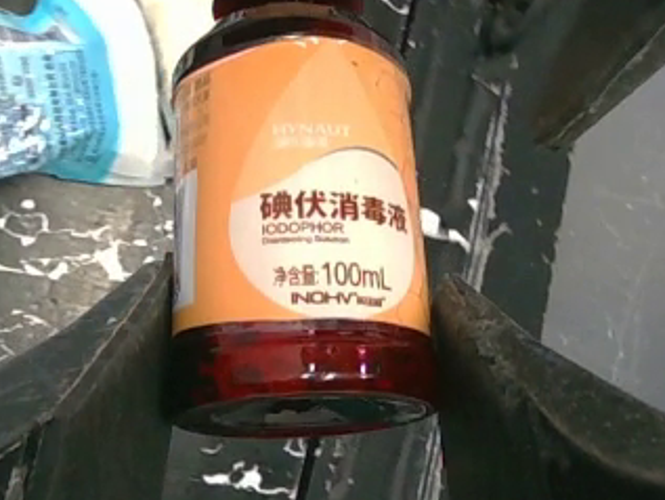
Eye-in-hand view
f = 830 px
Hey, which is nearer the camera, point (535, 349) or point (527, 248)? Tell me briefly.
The nearer one is point (535, 349).
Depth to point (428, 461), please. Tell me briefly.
The depth is 68 mm.
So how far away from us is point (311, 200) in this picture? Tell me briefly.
That's 125 mm.
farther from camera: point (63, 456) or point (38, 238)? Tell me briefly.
The more distant is point (38, 238).
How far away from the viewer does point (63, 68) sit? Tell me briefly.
The camera is 287 mm from point (63, 68).
